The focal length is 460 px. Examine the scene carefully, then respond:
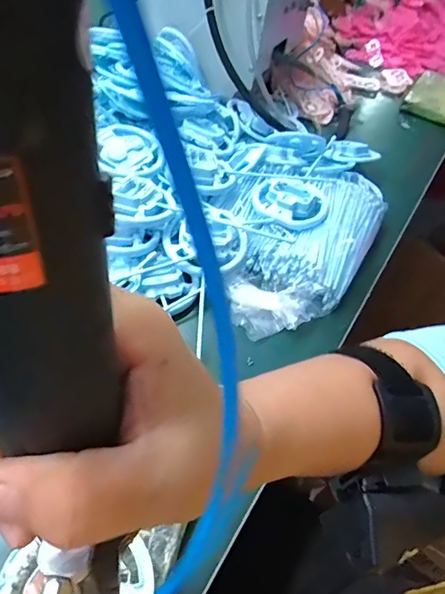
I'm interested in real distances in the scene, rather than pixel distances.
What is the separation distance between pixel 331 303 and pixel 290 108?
1.541 ft

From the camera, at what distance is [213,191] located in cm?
63.4

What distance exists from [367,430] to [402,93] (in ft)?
3.32

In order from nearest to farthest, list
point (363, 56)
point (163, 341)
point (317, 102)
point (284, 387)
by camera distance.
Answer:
1. point (163, 341)
2. point (284, 387)
3. point (317, 102)
4. point (363, 56)

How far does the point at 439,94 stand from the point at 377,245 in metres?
0.50

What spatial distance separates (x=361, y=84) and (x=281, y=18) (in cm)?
34.2

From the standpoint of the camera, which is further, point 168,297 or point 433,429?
point 168,297

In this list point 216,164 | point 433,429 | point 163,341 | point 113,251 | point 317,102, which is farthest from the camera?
point 317,102

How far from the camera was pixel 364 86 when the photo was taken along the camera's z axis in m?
1.03

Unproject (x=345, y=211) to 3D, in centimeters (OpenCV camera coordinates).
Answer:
(17.3, -11.9, 64.3)

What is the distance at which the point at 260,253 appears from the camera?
59.7cm

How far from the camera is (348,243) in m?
0.60

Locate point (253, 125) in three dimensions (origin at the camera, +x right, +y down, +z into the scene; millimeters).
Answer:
(52, -284, 755)

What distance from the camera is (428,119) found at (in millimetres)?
967

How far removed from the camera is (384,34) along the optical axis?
1.14 m

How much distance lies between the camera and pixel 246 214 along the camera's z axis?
63.8 cm

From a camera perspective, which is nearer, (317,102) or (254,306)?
(254,306)

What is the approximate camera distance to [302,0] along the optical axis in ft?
2.59

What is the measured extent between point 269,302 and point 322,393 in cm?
34.5

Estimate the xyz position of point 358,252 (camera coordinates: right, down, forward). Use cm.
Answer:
(18.0, -5.9, 60.8)

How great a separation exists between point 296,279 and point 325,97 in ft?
1.66

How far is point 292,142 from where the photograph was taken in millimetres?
732
